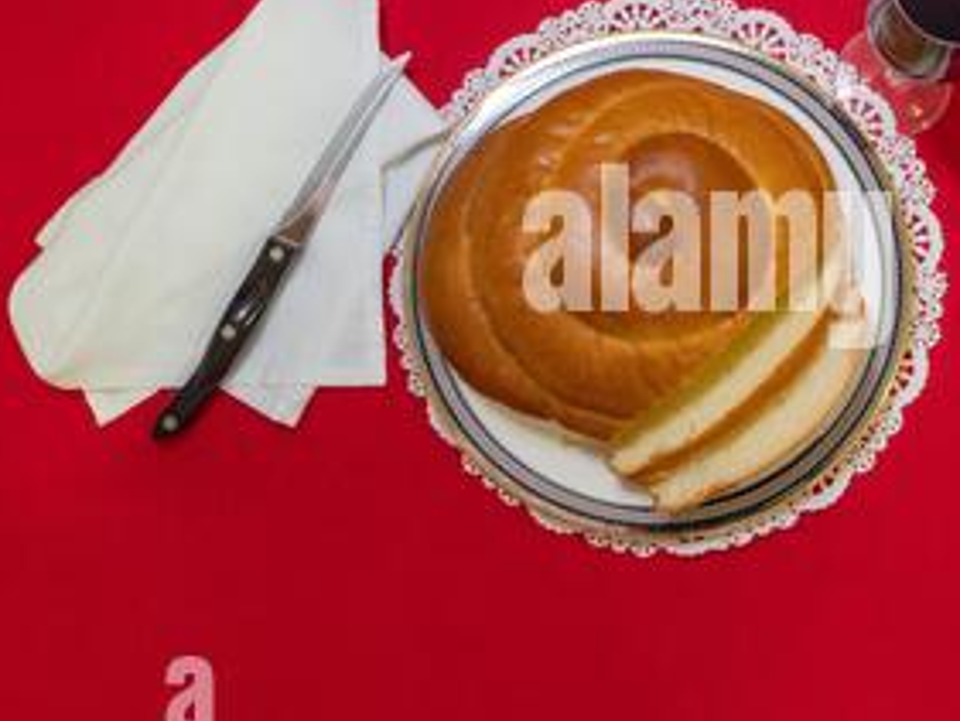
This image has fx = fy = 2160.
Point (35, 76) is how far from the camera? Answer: 1175 millimeters
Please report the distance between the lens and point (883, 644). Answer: 1167 millimeters
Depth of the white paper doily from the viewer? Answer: 1167 millimeters
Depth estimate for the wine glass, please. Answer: 1135 millimeters
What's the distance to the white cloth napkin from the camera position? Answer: 1151 millimeters
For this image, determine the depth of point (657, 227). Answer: 1060 millimeters
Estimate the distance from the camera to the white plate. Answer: 1145 millimeters
